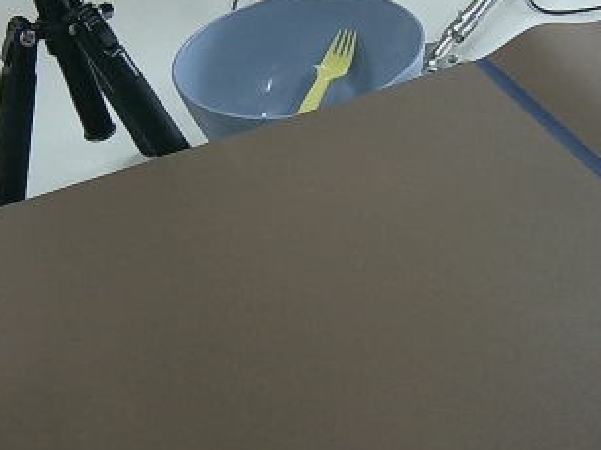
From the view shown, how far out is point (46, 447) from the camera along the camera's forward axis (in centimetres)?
42.8

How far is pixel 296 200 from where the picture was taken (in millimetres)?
537

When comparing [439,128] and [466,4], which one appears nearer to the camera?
[439,128]

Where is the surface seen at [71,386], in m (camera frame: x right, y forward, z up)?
(-0.111, 0.454, -0.078)

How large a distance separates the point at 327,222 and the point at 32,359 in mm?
172

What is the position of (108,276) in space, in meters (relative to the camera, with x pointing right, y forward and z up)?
(-0.106, 0.512, -0.028)

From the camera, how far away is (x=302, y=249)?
1.652ft

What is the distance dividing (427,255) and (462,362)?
7.6 cm

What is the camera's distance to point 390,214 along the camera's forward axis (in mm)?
515

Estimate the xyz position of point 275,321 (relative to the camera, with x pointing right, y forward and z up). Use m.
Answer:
(-0.013, 0.466, -0.049)

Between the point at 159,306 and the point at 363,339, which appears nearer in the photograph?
the point at 363,339

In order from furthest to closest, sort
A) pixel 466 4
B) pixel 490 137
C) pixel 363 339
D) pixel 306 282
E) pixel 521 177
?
1. pixel 466 4
2. pixel 490 137
3. pixel 521 177
4. pixel 306 282
5. pixel 363 339

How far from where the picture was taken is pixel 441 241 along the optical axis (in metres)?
0.49

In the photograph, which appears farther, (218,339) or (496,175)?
(496,175)

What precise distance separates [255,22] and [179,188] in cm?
24.3

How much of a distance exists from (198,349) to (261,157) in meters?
0.16

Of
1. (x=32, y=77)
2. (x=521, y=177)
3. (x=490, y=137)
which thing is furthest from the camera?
(x=32, y=77)

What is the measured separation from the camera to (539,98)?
0.58 m

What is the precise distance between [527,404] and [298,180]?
0.21 metres

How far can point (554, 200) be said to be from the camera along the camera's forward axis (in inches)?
19.76

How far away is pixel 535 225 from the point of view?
48.9 centimetres

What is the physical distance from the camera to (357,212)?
52.1 centimetres

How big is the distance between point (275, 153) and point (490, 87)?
0.15 meters
